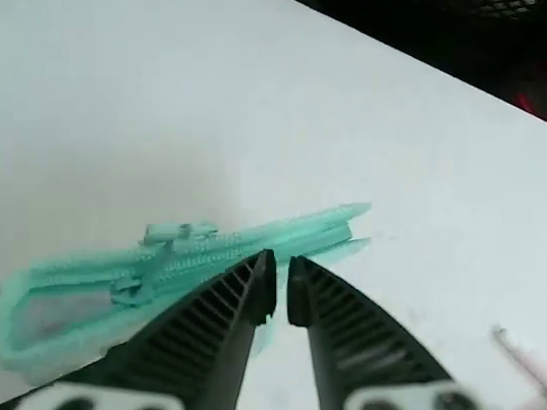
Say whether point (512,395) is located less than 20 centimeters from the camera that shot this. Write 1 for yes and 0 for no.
0
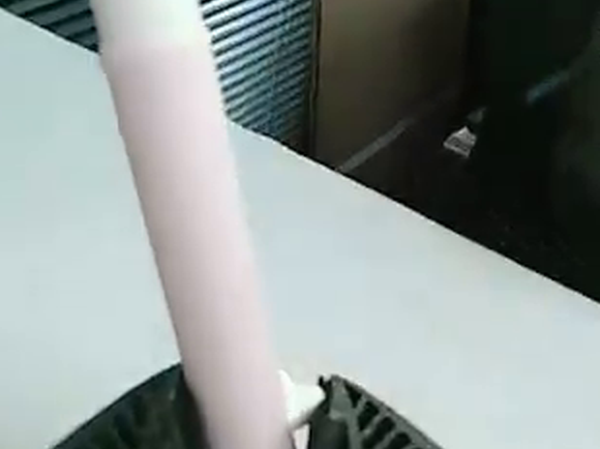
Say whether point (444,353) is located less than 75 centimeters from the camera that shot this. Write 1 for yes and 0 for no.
1
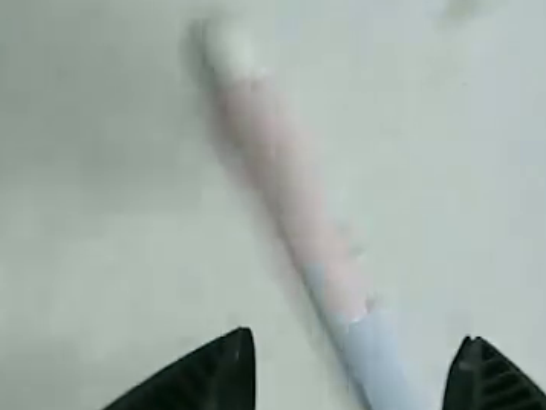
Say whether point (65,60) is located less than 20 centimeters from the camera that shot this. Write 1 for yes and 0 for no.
1
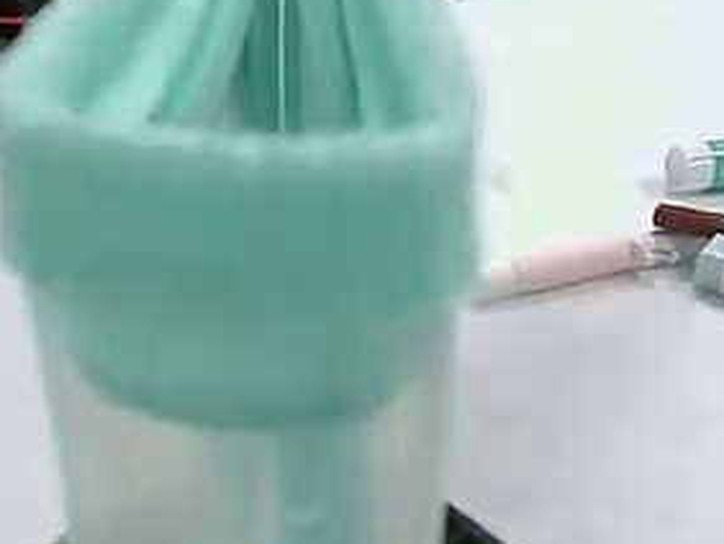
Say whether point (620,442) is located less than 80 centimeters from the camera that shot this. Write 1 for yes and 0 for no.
1
